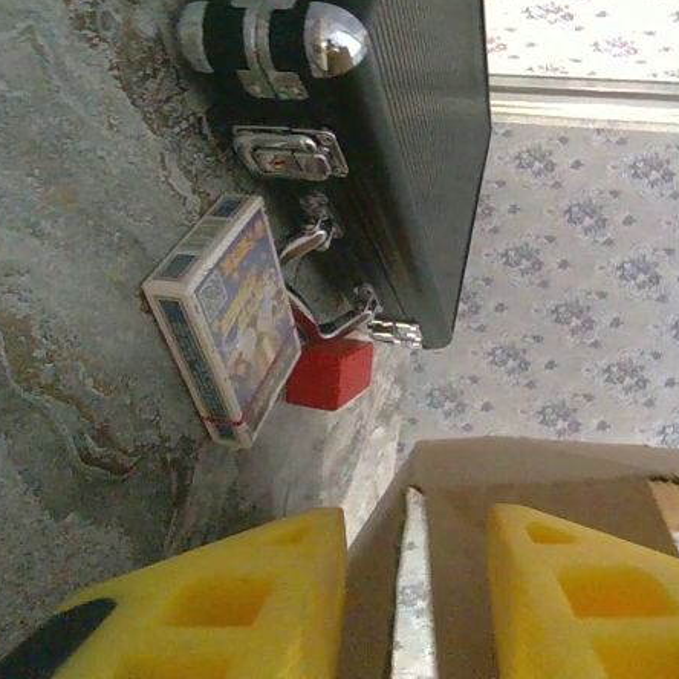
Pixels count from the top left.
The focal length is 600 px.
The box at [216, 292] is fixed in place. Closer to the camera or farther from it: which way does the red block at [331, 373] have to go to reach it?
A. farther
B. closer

B

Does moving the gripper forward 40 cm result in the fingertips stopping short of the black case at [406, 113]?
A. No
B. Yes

A

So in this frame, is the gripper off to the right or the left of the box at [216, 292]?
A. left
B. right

B

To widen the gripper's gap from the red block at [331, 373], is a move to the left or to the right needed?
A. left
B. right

B

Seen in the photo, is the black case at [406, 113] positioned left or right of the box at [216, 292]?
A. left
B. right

B

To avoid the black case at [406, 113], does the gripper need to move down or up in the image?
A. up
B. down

B

